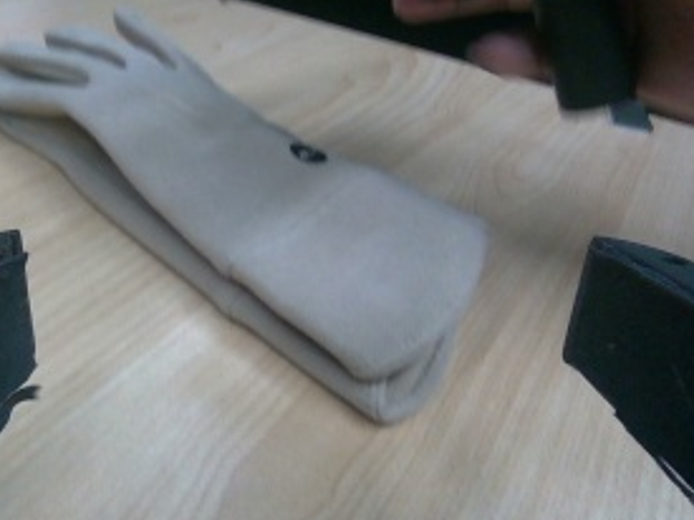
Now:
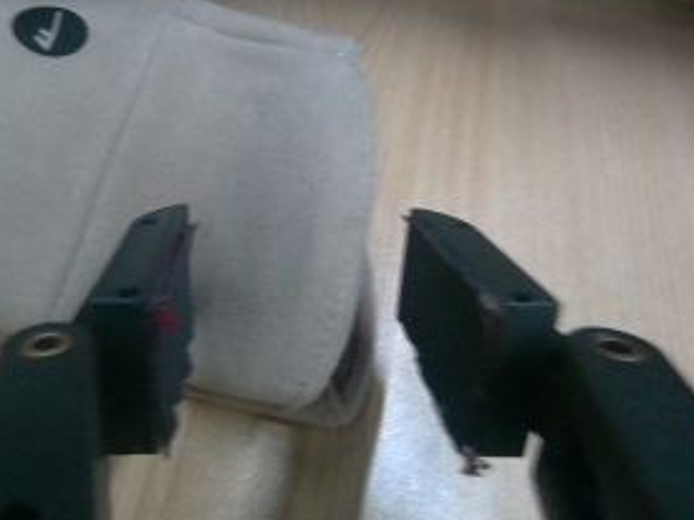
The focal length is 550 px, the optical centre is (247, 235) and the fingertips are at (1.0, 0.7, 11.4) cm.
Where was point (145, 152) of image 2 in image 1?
[334, 217]
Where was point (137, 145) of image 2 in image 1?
[332, 211]
